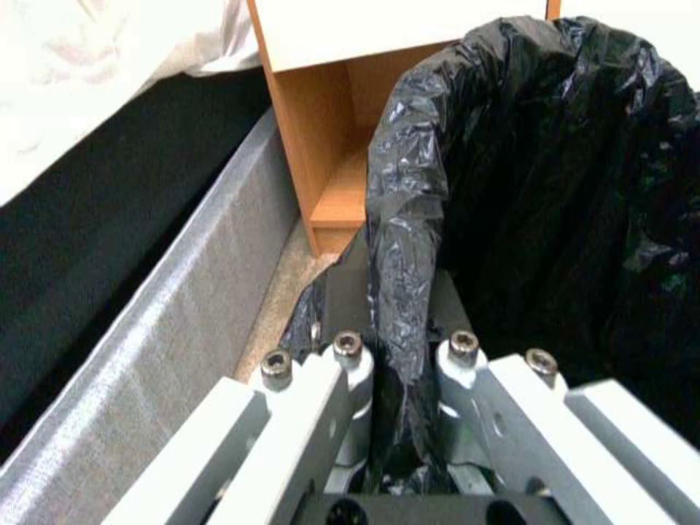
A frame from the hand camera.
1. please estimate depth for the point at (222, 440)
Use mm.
approx. 71 millimetres
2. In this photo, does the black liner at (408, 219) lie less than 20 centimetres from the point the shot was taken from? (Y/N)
Y
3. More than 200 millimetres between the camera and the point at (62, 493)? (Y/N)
Y
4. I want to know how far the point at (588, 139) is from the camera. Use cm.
approx. 17.1 centimetres
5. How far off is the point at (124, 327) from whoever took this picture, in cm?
approx. 38.8 centimetres
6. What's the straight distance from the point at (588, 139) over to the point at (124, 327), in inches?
approx. 17.1 inches
